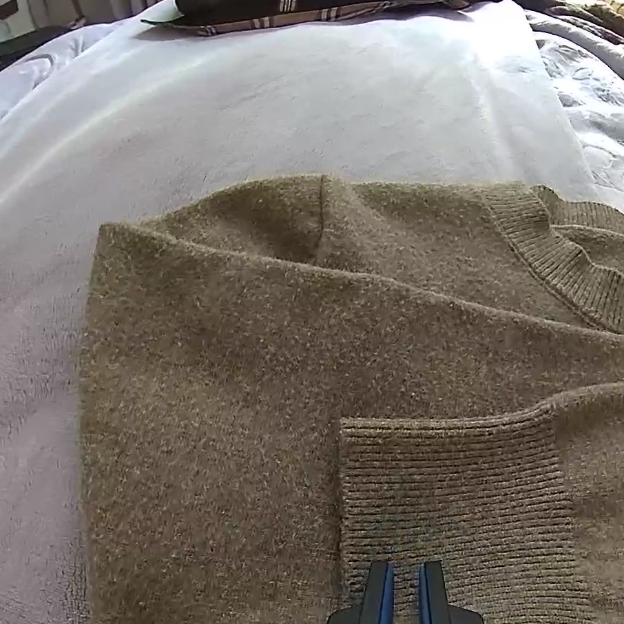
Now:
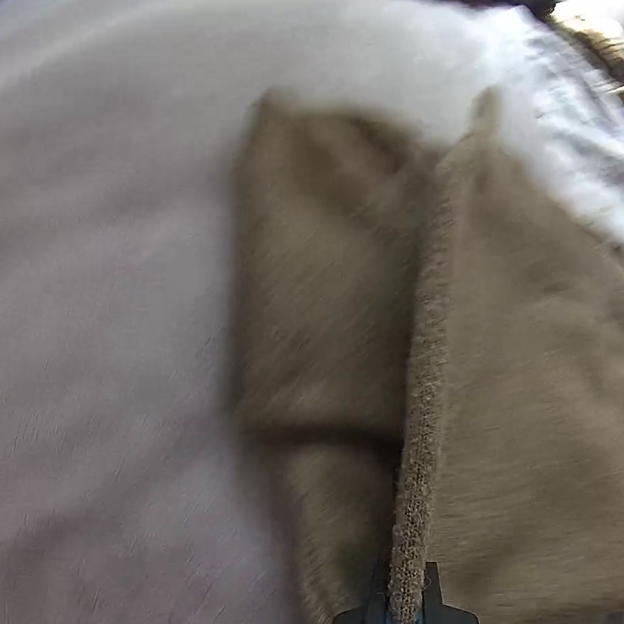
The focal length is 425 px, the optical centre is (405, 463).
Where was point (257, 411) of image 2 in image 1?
out of view
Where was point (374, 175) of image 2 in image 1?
[266, 272]
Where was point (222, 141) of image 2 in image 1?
[85, 300]
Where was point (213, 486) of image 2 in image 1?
out of view
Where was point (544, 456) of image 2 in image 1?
out of view
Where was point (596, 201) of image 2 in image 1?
out of view
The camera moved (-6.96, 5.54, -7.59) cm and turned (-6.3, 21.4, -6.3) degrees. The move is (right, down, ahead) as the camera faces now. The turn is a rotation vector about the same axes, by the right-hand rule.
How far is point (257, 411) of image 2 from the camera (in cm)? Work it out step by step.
Same point in image 1: out of view, so can't triangulate
Depth ≈ 13.6 cm
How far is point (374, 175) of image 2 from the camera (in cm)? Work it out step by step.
Same point in image 1: (266, 272)
Lens distortion: too large to triangulate
Depth ≈ 17.6 cm
